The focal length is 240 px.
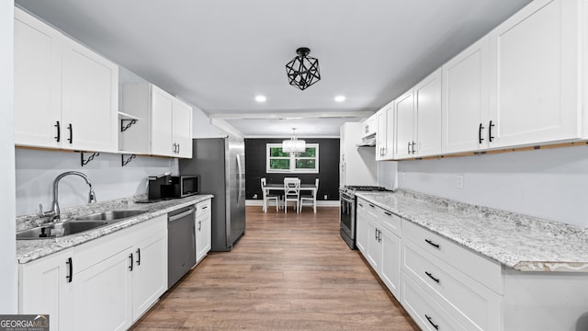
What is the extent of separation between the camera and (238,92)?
3721mm

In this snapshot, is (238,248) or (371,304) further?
(238,248)

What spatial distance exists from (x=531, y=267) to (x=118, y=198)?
3.26 meters

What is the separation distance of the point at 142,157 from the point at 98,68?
131 centimetres

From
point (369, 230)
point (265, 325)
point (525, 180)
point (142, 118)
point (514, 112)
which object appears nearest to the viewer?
point (514, 112)

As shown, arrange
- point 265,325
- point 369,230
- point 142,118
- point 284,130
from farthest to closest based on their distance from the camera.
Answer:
point 284,130, point 369,230, point 142,118, point 265,325

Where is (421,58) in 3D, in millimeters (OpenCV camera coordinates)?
(1340, -1127, 2555)

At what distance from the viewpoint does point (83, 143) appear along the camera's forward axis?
175 cm

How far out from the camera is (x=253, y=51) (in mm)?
2445

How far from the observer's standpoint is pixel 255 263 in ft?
10.6

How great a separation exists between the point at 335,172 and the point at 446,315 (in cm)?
681

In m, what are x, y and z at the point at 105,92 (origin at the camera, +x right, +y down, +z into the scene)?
(-1.53, -0.59, 1.97)

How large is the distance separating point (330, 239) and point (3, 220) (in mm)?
4018

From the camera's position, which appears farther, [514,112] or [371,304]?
[371,304]

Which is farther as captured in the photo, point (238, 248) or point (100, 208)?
point (238, 248)

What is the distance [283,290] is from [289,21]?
2525 millimetres

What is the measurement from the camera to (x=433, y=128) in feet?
7.37

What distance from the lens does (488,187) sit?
1.98m

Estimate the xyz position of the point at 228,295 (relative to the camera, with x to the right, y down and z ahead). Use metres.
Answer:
(-0.66, 1.31, 2.44)

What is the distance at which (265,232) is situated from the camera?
4.78 meters

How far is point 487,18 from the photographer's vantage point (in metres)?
1.87

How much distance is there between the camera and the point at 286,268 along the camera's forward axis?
3.07 m

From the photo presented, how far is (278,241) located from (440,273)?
9.74 ft
